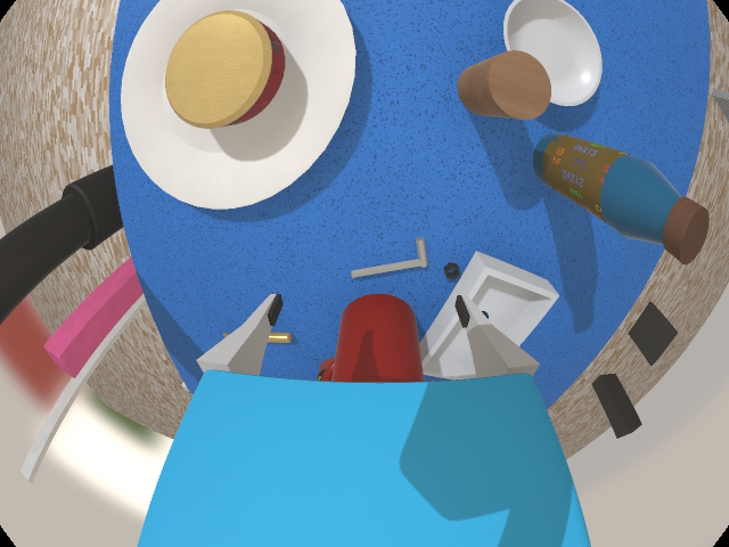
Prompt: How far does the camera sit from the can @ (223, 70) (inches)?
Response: 4.8 in

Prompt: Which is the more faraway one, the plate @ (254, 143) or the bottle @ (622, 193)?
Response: the plate

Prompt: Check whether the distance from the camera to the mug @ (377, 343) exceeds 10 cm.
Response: yes

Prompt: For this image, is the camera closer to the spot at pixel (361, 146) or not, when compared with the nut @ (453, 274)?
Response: yes

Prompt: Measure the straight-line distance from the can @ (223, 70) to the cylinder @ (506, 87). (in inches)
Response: 6.5 in

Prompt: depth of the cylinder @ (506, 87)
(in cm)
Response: 10.7 cm

